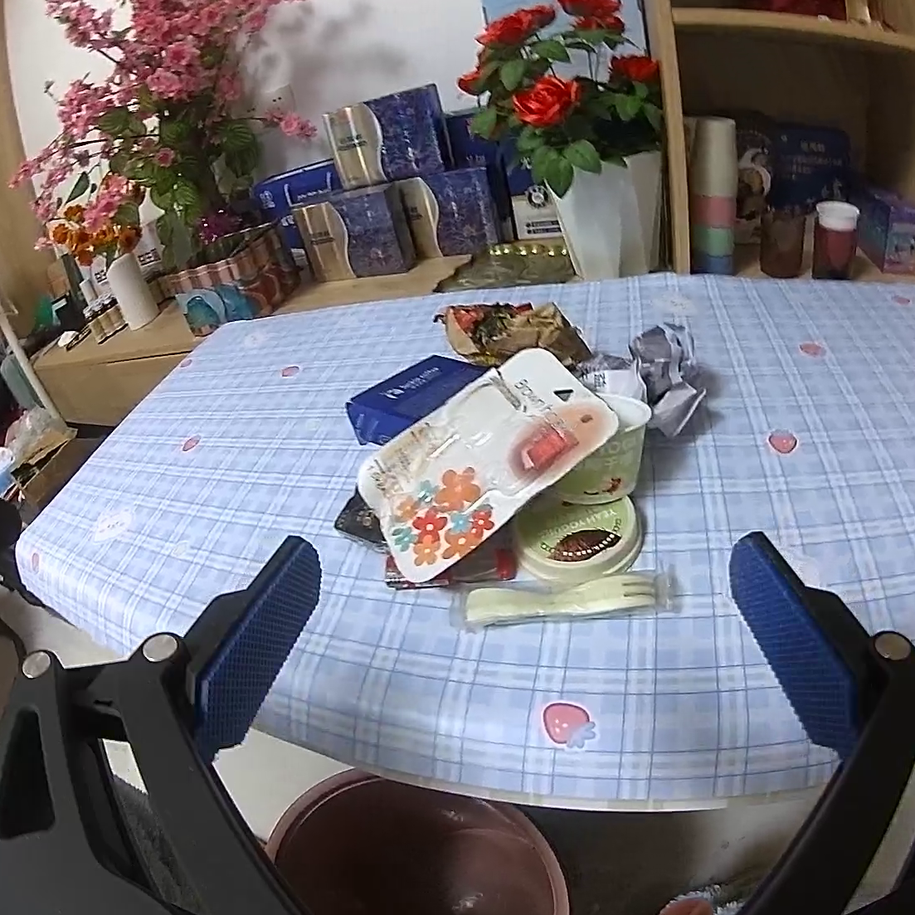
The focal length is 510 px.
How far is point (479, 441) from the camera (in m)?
0.334
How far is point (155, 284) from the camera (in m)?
1.132
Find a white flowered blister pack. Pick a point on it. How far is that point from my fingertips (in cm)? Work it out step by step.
Where the fingertips would meet: at (531, 540), depth ≈ 12.9 cm
White flowered blister pack: at (485, 465), depth ≈ 32.2 cm
Forward = object depth - fingertip depth = 32.2 - 12.9 = 19.3 cm
Right of the fingertips ≈ -2.7 cm
Down from the fingertips ≈ 0.5 cm
Distance = √(forward² + right² + down²) = √(19.3² + (-2.7)² + 0.5²) = 19.5 cm
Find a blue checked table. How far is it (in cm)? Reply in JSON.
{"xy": [859, 449], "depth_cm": 35.7}
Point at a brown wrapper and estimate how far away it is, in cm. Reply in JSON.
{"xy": [502, 333], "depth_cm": 44.6}
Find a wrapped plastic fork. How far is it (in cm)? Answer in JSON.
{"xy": [568, 598], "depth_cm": 28.6}
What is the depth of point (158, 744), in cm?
4.4
